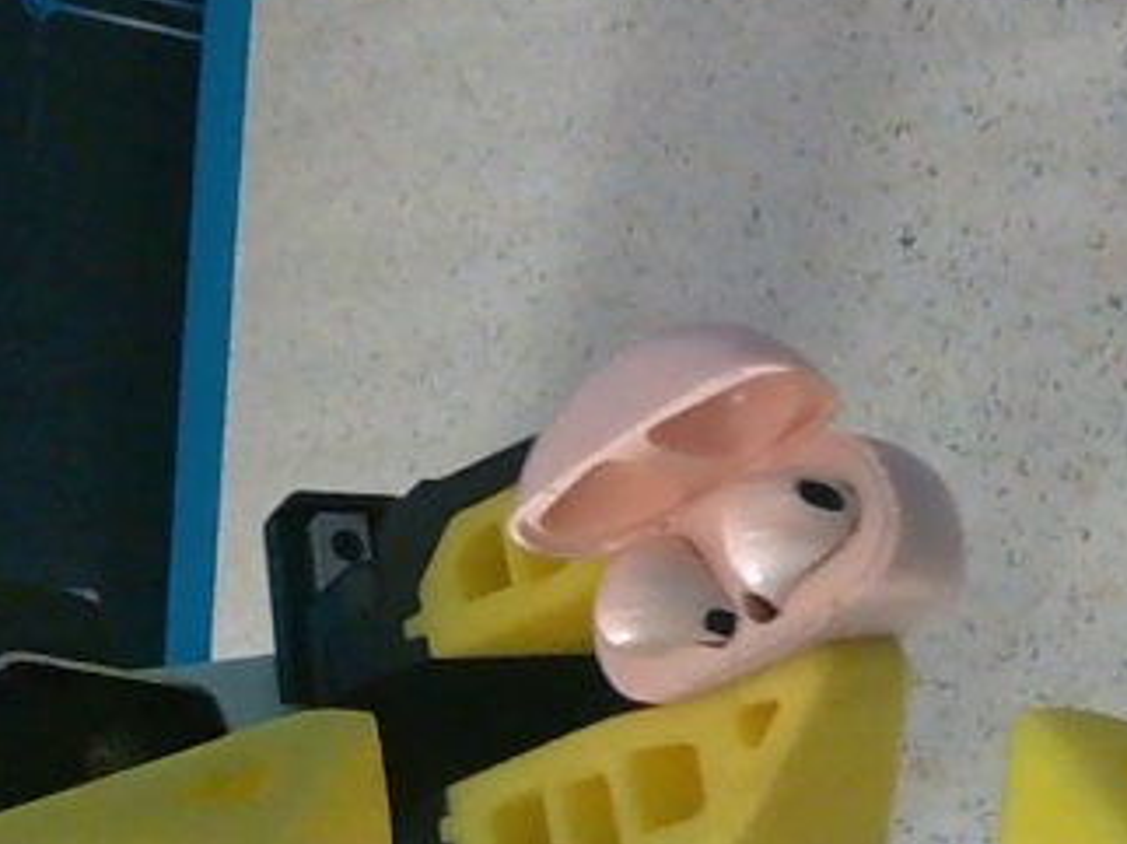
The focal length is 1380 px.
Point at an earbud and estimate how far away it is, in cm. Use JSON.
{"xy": [785, 527], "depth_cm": 15.5}
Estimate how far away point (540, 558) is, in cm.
19.2
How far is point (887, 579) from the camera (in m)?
0.155
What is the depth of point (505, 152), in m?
0.572
